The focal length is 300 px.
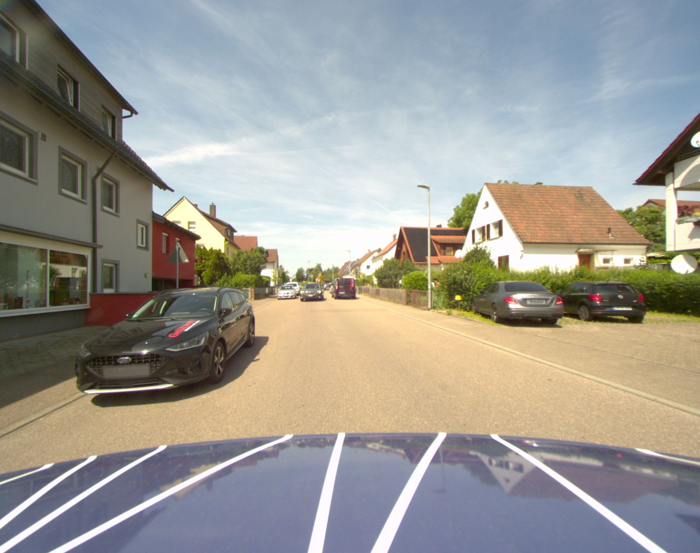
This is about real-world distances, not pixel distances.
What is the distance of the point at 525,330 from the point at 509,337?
1558 mm

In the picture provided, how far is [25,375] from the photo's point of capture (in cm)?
527

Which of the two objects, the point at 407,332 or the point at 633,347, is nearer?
the point at 633,347

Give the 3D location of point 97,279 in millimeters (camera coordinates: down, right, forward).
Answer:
(106, -9226, 10633)

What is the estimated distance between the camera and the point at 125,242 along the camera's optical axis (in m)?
12.5

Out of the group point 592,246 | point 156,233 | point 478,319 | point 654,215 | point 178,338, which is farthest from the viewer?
point 654,215

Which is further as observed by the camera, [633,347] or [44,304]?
[44,304]

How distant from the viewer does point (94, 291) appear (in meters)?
10.3

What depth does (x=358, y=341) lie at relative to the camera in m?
8.40

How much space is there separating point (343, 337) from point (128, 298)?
769 cm

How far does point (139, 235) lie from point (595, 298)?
62.9ft

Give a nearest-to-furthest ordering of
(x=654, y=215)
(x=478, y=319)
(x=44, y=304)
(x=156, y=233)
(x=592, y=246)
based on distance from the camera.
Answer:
(x=44, y=304), (x=478, y=319), (x=156, y=233), (x=592, y=246), (x=654, y=215)

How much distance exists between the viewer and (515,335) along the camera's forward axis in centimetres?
865

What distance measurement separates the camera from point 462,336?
880cm

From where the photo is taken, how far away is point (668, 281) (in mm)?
12959

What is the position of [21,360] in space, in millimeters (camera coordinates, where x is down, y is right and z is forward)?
(1779, -6909, 6025)

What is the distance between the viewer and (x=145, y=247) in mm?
14171

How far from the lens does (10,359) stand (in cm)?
605

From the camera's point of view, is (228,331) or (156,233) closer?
(228,331)

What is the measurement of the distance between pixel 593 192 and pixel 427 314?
2061 cm

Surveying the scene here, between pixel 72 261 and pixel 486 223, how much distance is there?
25.0 metres

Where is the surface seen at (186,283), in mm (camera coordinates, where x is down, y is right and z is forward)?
(504, -11364, 20305)

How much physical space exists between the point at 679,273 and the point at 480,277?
8252mm
